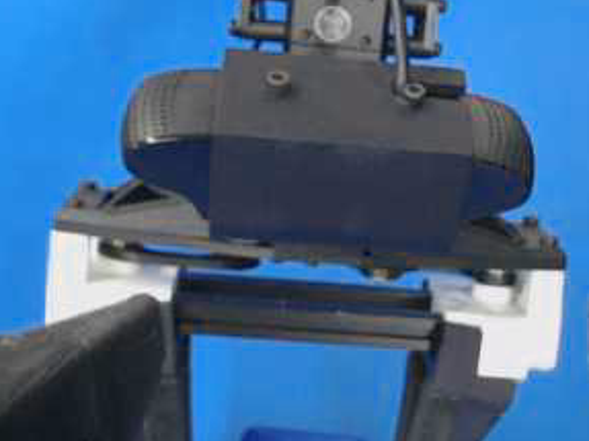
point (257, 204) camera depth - 29 cm
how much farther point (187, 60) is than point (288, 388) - 15 cm
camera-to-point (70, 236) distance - 33 cm
